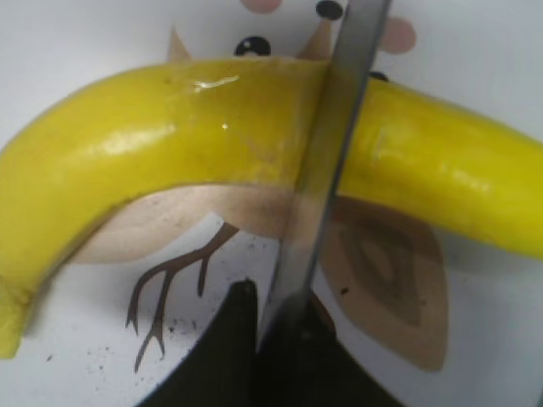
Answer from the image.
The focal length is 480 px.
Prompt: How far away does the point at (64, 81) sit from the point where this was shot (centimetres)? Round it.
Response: 13 centimetres

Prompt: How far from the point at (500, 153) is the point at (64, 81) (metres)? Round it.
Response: 0.11 metres

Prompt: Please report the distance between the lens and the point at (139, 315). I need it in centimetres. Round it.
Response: 14 centimetres

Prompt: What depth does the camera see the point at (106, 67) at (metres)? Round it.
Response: 0.13 metres

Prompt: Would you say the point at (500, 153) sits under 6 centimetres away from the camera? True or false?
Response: False

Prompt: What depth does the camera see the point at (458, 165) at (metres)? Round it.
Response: 0.11 metres

